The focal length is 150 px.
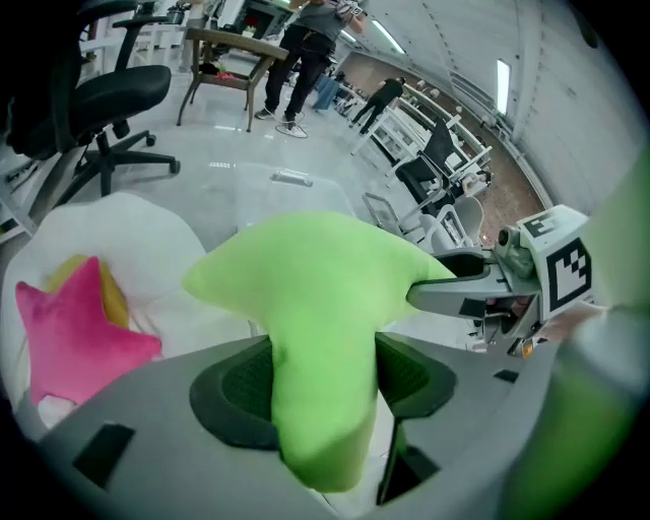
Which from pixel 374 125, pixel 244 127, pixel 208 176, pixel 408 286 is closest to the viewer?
pixel 408 286

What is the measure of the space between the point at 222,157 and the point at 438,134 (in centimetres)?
155.5

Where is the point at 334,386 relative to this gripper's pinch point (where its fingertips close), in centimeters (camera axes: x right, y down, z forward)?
(-0.4, 0.4, -5.3)

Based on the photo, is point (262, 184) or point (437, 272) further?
point (262, 184)

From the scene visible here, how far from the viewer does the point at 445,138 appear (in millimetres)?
913

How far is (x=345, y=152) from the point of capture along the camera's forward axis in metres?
1.843

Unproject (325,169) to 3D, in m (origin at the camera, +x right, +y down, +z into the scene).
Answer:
(-0.012, -0.834, 1.303)

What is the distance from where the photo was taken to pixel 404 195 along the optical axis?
2584mm

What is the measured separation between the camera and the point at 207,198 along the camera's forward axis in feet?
1.903

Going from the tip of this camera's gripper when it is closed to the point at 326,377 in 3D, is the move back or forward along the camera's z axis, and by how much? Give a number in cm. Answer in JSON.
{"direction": "back", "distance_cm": 5.1}

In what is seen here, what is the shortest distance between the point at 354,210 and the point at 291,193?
0.757m

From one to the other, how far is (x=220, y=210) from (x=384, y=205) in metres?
1.588

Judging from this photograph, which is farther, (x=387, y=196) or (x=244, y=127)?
(x=387, y=196)

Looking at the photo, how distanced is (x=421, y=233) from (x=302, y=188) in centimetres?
206.5

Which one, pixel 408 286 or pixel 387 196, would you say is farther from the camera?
pixel 387 196

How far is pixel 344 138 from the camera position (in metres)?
2.201

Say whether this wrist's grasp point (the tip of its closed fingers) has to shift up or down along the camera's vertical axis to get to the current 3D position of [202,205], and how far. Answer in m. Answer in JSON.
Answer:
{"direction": "up", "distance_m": 0.291}

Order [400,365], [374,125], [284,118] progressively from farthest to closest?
[374,125] → [284,118] → [400,365]

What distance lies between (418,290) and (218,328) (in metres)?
0.349

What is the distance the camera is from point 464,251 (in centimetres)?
15.4

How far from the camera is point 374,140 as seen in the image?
3.730 meters

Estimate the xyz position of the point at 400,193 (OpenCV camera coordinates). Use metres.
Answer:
(1.309, -1.162, 2.448)

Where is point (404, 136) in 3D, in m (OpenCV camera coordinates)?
(1.966, -3.096, 3.016)

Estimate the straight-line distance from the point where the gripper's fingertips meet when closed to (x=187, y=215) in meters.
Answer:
0.745

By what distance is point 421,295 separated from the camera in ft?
0.402

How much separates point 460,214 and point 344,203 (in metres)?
1.122

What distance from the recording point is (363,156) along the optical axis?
2226 millimetres
